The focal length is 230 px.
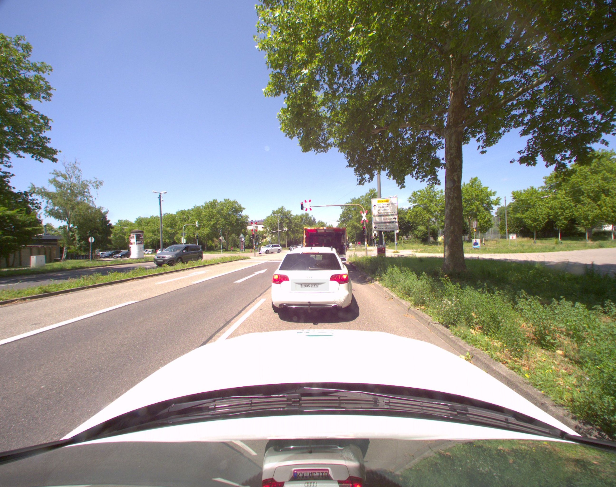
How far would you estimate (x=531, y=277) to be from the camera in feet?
23.8

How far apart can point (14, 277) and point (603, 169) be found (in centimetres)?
7497

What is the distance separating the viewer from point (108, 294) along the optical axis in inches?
298

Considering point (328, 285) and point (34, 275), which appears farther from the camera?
point (34, 275)

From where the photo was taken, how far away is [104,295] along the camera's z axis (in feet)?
23.9

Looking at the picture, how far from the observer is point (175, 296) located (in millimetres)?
6899

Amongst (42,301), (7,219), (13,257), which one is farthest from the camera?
(13,257)

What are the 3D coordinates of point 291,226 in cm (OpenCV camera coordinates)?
(-709, -511, 7788)

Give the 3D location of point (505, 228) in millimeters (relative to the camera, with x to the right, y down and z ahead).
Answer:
(47578, -3326, 56781)

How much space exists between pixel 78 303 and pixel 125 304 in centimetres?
172

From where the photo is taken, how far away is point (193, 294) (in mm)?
7196

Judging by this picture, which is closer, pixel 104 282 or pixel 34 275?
pixel 104 282

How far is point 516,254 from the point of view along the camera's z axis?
61.0ft

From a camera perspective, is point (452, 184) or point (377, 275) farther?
point (377, 275)

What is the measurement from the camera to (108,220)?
37632 mm

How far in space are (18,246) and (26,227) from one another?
8.42 ft

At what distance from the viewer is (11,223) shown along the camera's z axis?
20.8 m

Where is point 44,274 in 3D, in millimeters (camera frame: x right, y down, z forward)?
(-16429, 1952, 14144)

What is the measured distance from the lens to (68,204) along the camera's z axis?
29.8 metres

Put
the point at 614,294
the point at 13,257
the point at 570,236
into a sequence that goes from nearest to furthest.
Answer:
the point at 614,294 < the point at 13,257 < the point at 570,236

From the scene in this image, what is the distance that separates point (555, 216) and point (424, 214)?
20.7m

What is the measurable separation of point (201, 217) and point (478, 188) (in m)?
69.8

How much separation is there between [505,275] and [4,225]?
37937 millimetres
